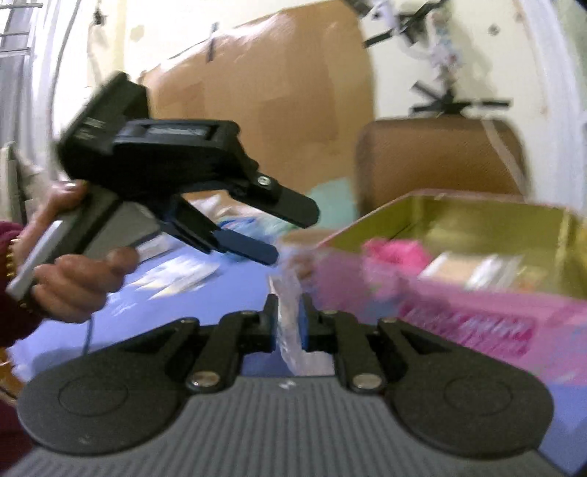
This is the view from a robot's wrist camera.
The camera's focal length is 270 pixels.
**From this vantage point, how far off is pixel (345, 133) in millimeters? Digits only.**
549

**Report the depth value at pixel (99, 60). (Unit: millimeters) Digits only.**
779

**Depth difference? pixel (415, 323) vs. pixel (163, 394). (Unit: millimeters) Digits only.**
135

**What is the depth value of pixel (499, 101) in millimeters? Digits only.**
379

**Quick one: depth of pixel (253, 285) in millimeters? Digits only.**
348

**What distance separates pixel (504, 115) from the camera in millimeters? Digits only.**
384

